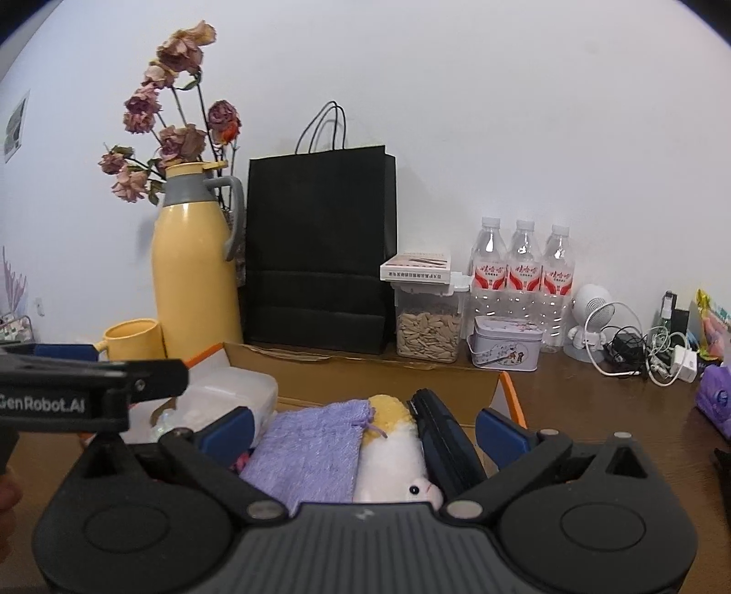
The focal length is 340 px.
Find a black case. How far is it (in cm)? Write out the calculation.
Location: (443, 438)
Edges: (423, 452), (462, 428)
Size in pixels = sqrt((462 - 423)^2 + (452 - 428)^2) = 46 px
Physical size: about 3.1 cm
Depth = focal length * physical size / size in pixels = 340 * 3.1 / 46 = 22.9 cm
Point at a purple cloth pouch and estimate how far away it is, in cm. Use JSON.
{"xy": [310, 447], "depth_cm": 24.4}
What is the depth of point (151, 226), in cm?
72.8
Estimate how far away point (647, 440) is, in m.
0.285
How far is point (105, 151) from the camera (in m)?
0.691
